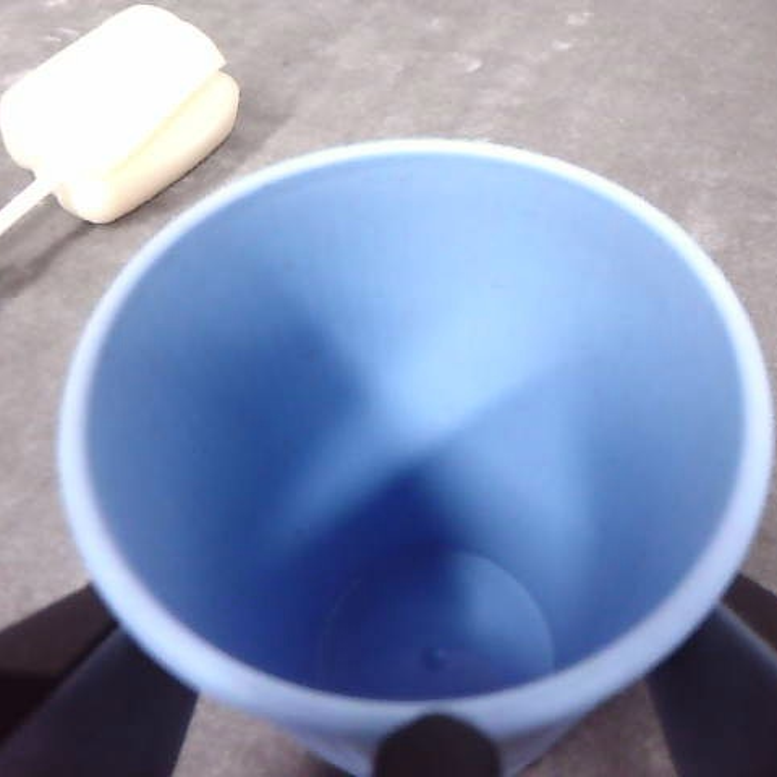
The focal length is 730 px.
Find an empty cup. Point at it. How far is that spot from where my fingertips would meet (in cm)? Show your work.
Where the fingertips would meet: pixel (425, 526), depth ≈ 13.4 cm
Empty cup: pixel (413, 455), depth ≈ 15.0 cm
Ahead = object depth − fingertip depth = 15.0 − 13.4 = 1.6 cm
Right of the fingertips ≈ -0.2 cm
Down from the fingertips ≈ -1.2 cm
Straight-line distance = √(ahead² + right² + down²) = √(1.6² + (-0.2)² + (-1.2)²) = 2.0 cm
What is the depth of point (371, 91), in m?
0.321
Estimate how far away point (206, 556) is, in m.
0.110
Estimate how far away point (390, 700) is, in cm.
15.4
